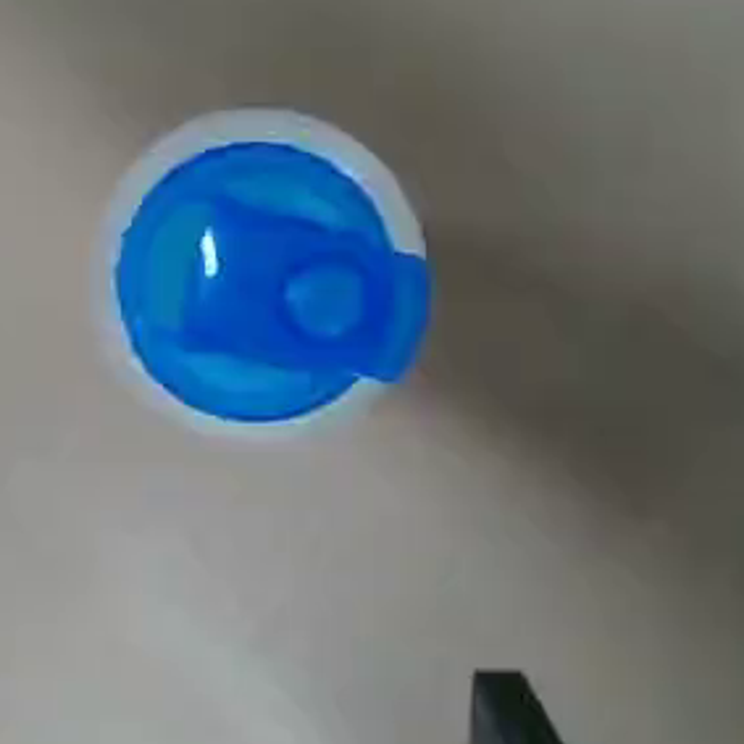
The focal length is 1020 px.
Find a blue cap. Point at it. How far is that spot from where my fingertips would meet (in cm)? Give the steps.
Where the fingertips would meet: at (176, 687), depth ~ 15.6 cm
Blue cap: at (269, 290), depth ~ 21.3 cm
Forward = object depth - fingertip depth = 21.3 - 15.6 = 5.7 cm
Right of the fingertips ~ 1.6 cm
Down from the fingertips ~ -6.4 cm
Distance = sqrt(forward**2 + right**2 + down**2) = sqrt(5.7**2 + 1.6**2 + (-6.4)**2) = 8.7 cm
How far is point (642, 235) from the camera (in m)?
0.454
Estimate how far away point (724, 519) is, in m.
0.466
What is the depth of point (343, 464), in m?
0.471
